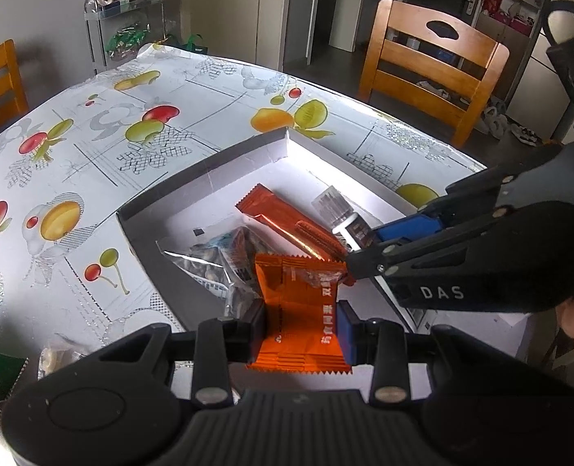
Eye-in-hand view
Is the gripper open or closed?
The gripper is closed around an orange packet.
I'd like the distance from the camera to pixel (461, 46).
Approx. 65.0cm
Which sits further from the lens, pixel (198, 389) or the orange packet at (298, 308)?
The orange packet at (298, 308)
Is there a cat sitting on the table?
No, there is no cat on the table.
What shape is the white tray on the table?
Rectangular, with low sides
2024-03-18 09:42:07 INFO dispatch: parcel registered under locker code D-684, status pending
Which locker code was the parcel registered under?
D-684
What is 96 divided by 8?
96 divided by 8 is 12.
Is the separation between pixel (171, 115) and the camera under 30cm?
Nope
does pixel (174, 271) sit closer to the lens than pixel (284, 314) does
Nope
